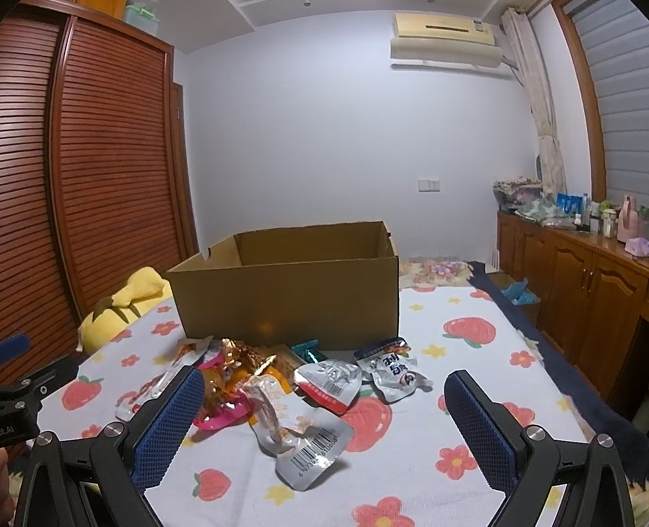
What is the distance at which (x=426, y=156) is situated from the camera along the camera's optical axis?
204.6 centimetres

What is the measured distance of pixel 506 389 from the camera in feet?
0.796

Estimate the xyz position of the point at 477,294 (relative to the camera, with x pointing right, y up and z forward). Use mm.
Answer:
(277, -52, 471)

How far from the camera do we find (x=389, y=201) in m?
2.192

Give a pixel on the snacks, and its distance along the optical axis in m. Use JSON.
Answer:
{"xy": [257, 379], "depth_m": 0.277}

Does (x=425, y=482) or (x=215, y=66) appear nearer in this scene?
(x=425, y=482)

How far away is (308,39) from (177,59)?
4.202ft

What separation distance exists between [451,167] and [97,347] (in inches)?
93.93

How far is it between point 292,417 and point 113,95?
1338 mm

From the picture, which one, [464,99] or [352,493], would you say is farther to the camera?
[464,99]

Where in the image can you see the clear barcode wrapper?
[302,437]

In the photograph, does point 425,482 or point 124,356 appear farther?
point 124,356

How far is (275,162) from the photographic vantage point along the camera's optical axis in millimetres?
2213

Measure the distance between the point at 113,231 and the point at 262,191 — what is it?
1491 mm

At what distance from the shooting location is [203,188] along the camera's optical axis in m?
2.343

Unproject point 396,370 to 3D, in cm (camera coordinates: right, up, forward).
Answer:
(7.7, -11.2, 28.4)

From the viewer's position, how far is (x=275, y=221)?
2.351 meters

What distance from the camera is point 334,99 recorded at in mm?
2011

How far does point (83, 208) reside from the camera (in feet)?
2.456
